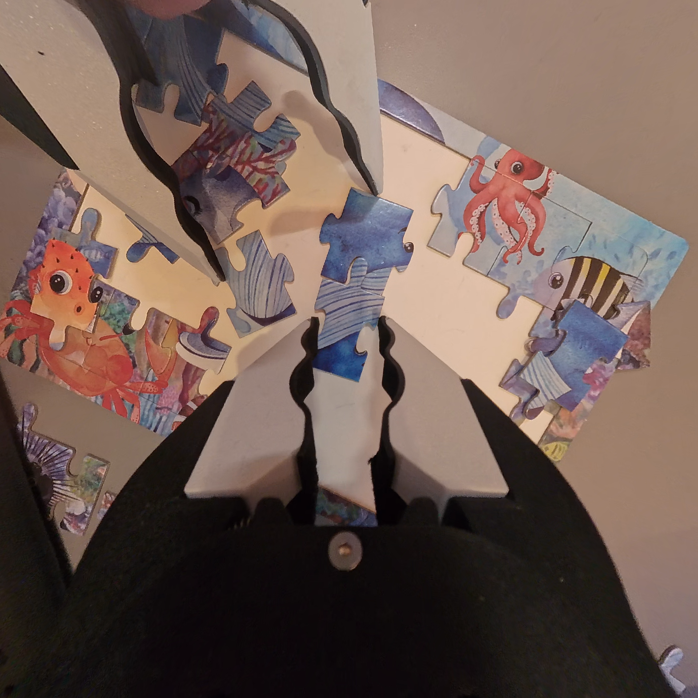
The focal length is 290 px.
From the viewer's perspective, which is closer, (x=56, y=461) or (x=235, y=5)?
(x=235, y=5)

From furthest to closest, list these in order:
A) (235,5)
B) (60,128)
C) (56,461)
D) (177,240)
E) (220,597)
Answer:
(56,461)
(235,5)
(177,240)
(60,128)
(220,597)

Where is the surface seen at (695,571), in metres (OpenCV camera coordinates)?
(0.193, 0.124, 0.163)

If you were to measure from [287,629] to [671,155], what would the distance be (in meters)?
0.241

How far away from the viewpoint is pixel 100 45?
0.247 ft

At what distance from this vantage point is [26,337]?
0.521 ft

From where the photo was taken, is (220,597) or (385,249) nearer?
(220,597)

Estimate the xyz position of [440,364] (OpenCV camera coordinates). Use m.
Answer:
(0.032, 0.005, 0.102)

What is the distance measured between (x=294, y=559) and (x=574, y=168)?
20.1 cm

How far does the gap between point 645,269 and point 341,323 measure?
0.521 feet

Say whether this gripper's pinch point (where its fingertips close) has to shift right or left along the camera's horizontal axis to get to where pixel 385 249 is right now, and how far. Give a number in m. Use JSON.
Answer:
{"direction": "right", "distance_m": 0.018}

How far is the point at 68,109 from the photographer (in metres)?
0.082

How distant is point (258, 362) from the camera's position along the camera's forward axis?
101 mm

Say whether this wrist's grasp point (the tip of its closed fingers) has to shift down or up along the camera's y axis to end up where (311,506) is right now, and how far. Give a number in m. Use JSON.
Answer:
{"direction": "down", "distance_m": 0.103}

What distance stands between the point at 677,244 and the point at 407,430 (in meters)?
0.184

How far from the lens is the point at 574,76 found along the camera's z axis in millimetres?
144

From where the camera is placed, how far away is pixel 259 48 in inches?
5.70

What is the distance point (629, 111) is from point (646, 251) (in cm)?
6.9

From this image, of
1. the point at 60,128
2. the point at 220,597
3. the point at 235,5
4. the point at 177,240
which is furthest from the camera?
the point at 235,5

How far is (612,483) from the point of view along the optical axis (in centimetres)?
16.0

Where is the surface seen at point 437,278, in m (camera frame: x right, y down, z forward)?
(0.047, -0.037, 0.154)

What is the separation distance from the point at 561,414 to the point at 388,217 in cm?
14.0

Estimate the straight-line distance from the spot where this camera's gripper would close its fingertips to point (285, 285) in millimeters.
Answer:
39

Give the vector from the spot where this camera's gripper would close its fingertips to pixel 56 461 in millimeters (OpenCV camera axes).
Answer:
(-165, 78, 12)

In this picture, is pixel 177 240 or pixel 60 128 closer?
pixel 60 128

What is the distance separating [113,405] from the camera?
0.162m

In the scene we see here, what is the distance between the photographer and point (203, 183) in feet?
0.493
